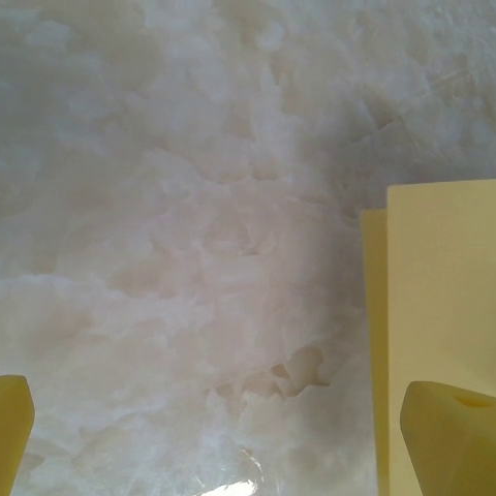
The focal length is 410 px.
Q: I need to line up with the paper at (467, 310). How far sideways (mm)?
A: 116 mm right, roughly.
